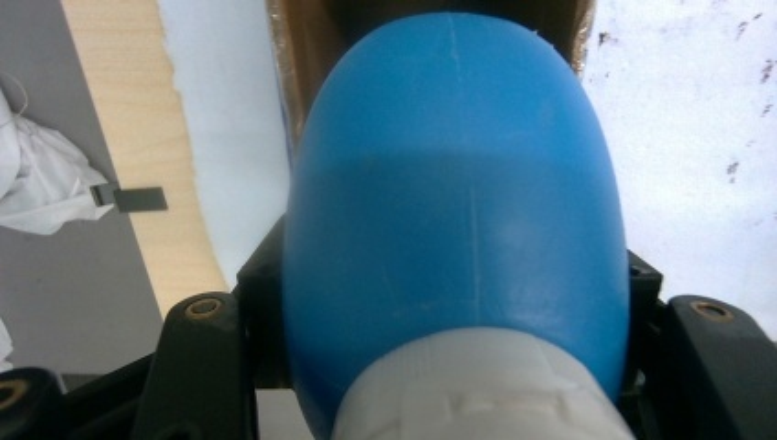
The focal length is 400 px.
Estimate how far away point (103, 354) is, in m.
1.242
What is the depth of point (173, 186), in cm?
34.0
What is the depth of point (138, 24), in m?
0.290
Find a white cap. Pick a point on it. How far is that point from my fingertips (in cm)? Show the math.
Where the fingertips would meet: at (423, 246), depth ≈ 11.4 cm
White cap: at (484, 384), depth ≈ 5.1 cm
Forward = object depth - fingertip depth = 5.1 - 11.4 = -6.3 cm
Right of the fingertips ≈ 0.3 cm
Down from the fingertips ≈ 1.4 cm
Total distance = √(forward² + right² + down²) = √((-6.3)² + 0.3² + 1.4²) = 6.5 cm
